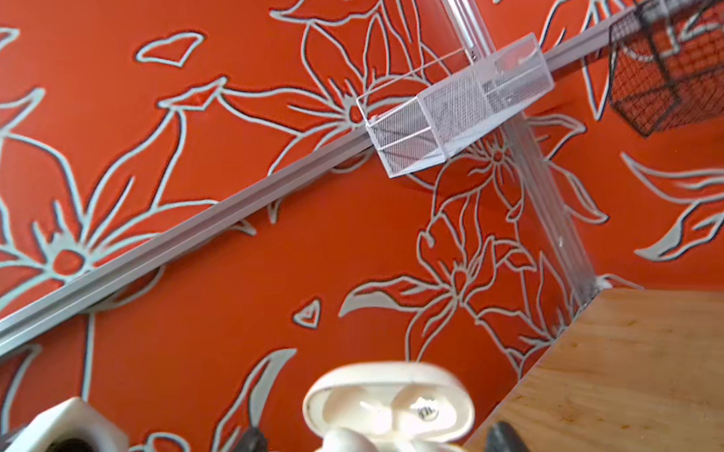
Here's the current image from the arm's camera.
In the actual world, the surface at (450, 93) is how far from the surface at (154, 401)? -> 0.49 m
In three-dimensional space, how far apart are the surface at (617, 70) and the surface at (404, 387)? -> 0.65 m
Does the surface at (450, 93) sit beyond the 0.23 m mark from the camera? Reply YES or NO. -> YES
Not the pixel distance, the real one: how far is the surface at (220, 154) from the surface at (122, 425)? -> 0.31 m
